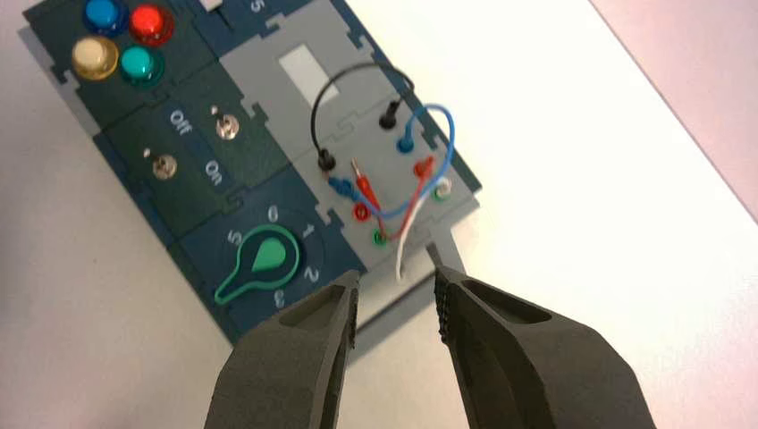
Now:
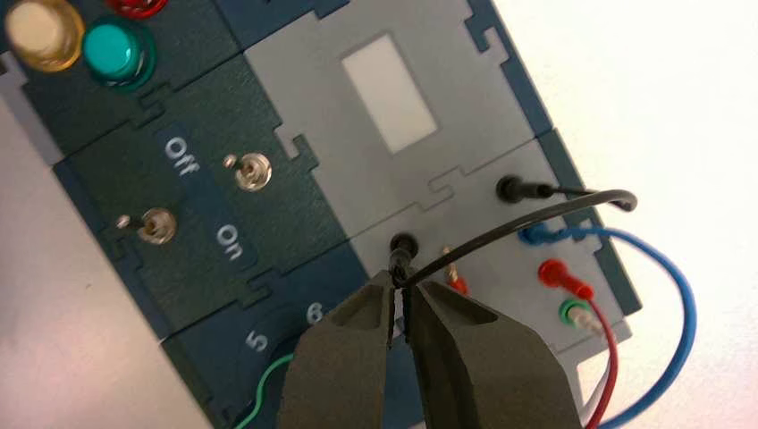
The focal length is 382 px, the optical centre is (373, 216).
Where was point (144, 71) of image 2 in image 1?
[156, 74]
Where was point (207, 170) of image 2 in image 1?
[197, 129]
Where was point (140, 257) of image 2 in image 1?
[153, 190]
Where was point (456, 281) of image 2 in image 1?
[360, 178]
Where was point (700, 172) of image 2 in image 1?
[528, 127]
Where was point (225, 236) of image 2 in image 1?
[211, 169]
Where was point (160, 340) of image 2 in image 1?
[166, 246]
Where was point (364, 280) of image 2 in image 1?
[304, 188]
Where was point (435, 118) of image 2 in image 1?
[336, 86]
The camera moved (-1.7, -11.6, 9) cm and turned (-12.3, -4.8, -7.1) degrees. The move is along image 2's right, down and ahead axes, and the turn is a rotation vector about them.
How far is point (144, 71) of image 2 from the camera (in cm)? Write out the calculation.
Same point in image 1: (156, 74)
Lens distortion: small
Corrected for the turn = (156, 74) rotated by (12.3, 4.8, 7.1) degrees = (199, -47)
Shift in y = -47 − 71 = -118 px
Pixels from centre = -47 − 216 = -263 px
Depth = (focal length × move down − pixels from centre × move ahead) ÷ shift = (382 × (-11.6) − (-263) × 9) ÷ (-118) = (-4431.2 − (-2367)) ÷ (-118) = -2064.2 ÷ (-118) = 17.5 cm
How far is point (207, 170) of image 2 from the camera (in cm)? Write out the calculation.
Same point in image 1: (197, 129)
Lens distortion: small
Corrected for the turn = (197, 129) rotated by (12.3, 4.8, 7.1) degrees = (240, 21)
Shift in y = 21 − 170 = -149 px
Pixels from centre = 21 − 216 = -195 px
Depth = (focal length × move down − pixels from centre × move ahead) ÷ shift = (382 × (-11.6) − (-195) × 9) ÷ (-149) = (-4431.2 − (-1755)) ÷ (-149) = -2676.2 ÷ (-149) = 18.0 cm
